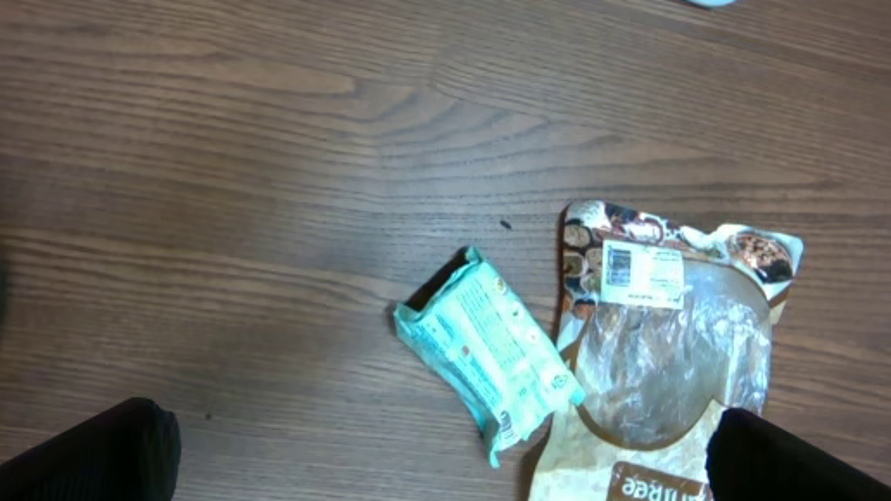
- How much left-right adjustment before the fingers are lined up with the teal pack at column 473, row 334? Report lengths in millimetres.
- 20 millimetres right
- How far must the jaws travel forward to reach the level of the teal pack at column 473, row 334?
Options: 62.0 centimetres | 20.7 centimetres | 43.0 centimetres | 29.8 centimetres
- 20.7 centimetres
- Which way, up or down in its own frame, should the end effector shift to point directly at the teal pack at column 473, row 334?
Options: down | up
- down
